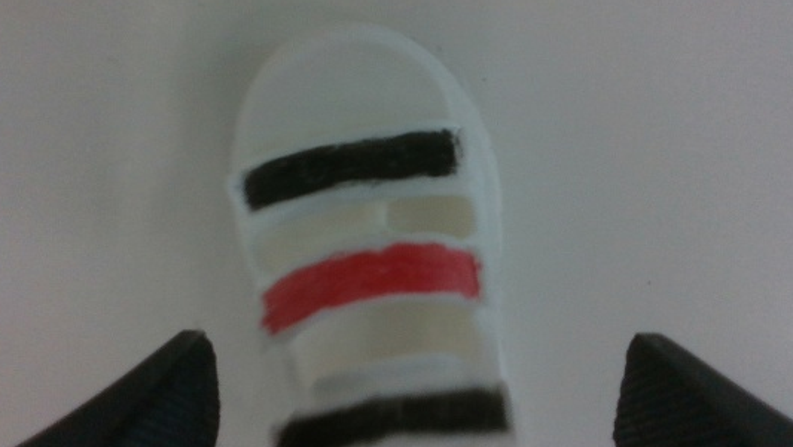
| the white shoe side-to-side offset | Left by 9 mm. |
| the white shoe camera distance | 114 mm. |
